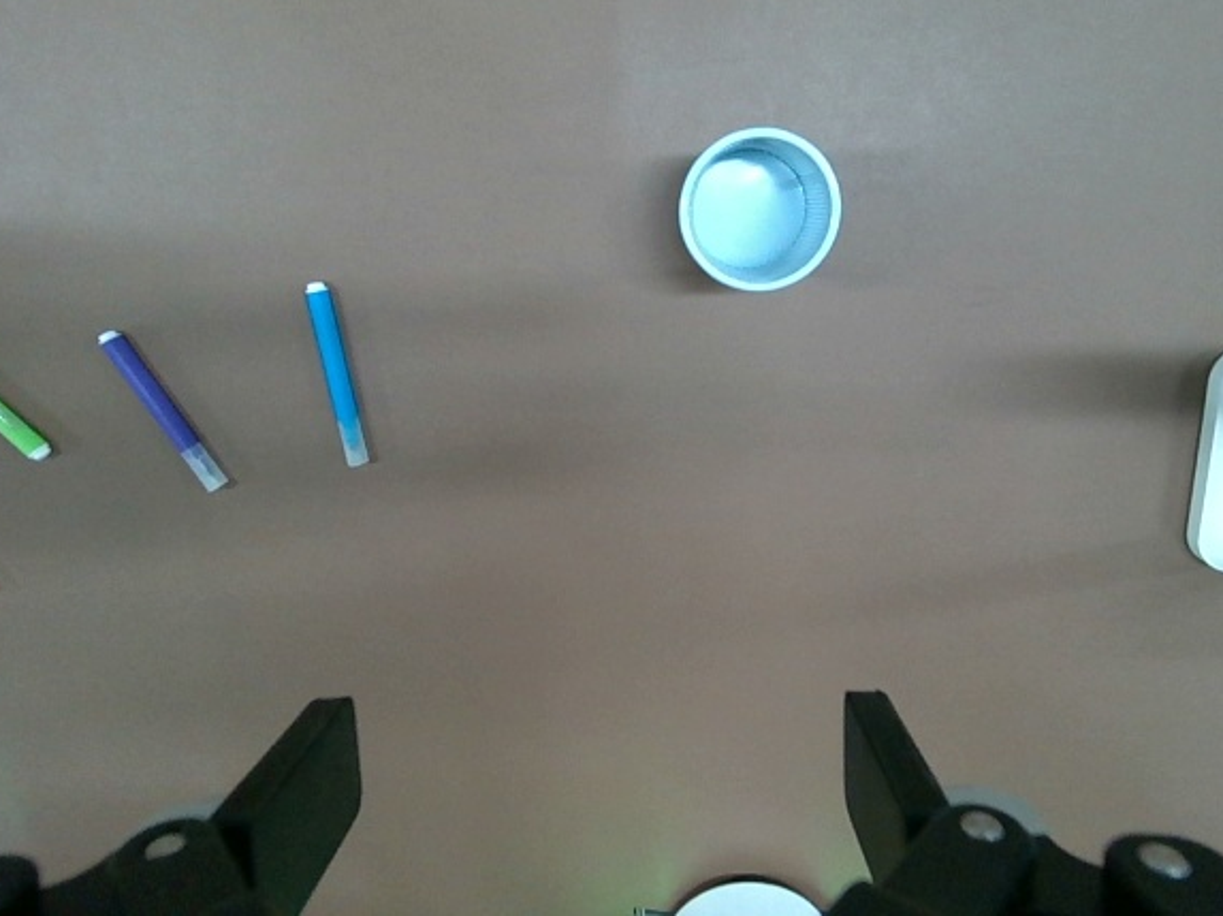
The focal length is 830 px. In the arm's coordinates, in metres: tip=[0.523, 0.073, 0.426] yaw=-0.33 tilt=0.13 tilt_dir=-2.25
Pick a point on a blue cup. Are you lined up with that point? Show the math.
Blue cup: pixel (758, 210)
Going straight down, the gripper lands at: (661, 344)
Error right in the image: about 0.066 m
Error up in the image: about 0.091 m
Image right, in the arm's axes = (cos(yaw), sin(yaw)) = (cos(-0.33), sin(-0.33)) = (0.946, -0.324)
Image up, in the arm's axes = (-sin(yaw), cos(yaw)) = (0.324, 0.946)
Move = error right * image right + error up * image up = 0.066 * (0.946, -0.324) + 0.091 * (0.324, 0.946) = (0.092, 0.065) m
New position = tip + move = (0.523, 0.073) + (0.092, 0.065) = (0.615, 0.138) m
Length of the move = sqrt(0.092^2 + 0.065^2) = 0.113 m
Lined up (within 0.02 m)? 0.113 >= 0.02, so no
